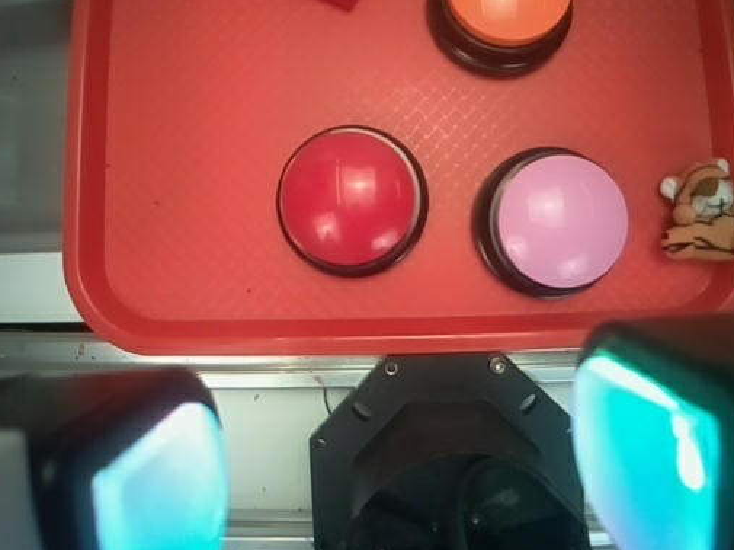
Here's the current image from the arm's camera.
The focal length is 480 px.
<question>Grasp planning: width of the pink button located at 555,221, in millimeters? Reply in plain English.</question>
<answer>In reality, the pink button located at 555,221 is 75 mm wide.</answer>
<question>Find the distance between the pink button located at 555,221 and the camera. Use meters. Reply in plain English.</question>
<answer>The pink button located at 555,221 sits 0.253 m from the camera.</answer>
